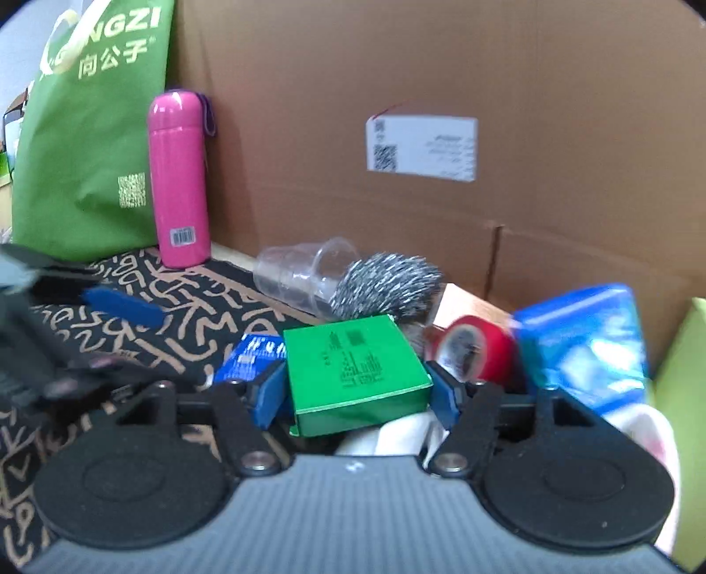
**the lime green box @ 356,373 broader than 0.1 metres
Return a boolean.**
false

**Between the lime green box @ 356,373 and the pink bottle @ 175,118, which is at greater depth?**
the pink bottle

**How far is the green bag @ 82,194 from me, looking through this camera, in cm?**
around 31.5 centimetres

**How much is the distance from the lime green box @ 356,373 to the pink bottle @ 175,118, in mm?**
around 311 millimetres

